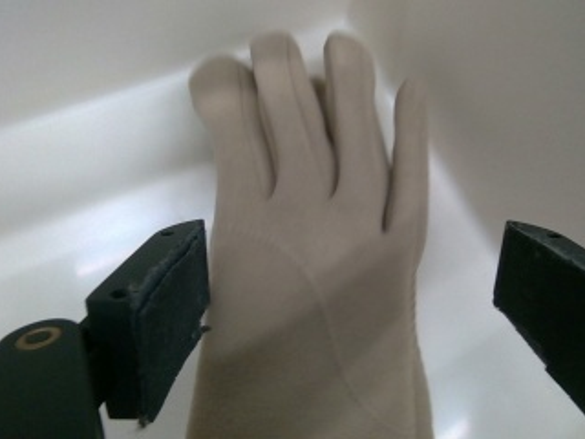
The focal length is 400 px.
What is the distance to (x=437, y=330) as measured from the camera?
17.5 centimetres

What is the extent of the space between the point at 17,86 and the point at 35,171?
0.118 ft

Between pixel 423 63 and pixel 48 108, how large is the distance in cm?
18.1

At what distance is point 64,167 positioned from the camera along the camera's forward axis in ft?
0.596

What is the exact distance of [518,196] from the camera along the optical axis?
0.180 meters

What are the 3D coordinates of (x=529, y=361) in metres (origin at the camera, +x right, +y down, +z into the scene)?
(0.108, 0.065, 0.173)

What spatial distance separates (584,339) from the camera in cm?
7.0

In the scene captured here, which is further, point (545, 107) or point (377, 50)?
point (377, 50)

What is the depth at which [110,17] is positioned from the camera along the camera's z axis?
174 millimetres

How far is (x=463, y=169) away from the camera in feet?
0.641

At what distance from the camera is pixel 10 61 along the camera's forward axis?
169 mm

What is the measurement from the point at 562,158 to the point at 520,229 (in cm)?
9.9

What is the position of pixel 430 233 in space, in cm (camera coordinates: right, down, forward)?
(6.7, 0.7, 18.9)

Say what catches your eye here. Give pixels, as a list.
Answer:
- pale beige glove [315, 255]

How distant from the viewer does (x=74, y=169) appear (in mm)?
182

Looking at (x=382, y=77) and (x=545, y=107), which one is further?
(x=382, y=77)

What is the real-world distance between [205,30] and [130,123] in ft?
0.190

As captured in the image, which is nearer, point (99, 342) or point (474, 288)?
point (99, 342)
